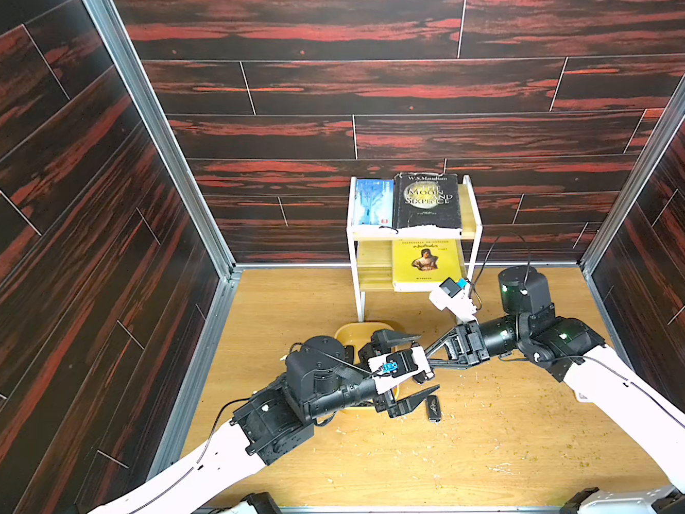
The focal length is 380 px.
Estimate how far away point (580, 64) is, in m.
0.794
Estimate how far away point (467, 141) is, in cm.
92.1
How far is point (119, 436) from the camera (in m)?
0.784
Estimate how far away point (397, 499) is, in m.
0.800
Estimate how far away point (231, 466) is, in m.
0.446
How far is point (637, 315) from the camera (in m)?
1.025
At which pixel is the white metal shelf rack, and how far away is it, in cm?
(371, 249), 107.6 cm
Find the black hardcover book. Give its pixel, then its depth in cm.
(420, 199), 88.4 cm
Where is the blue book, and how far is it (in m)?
(375, 199), 0.894 m
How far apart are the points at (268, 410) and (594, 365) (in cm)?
42.7
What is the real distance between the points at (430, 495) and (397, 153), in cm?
80.4
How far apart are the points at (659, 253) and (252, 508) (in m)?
1.057
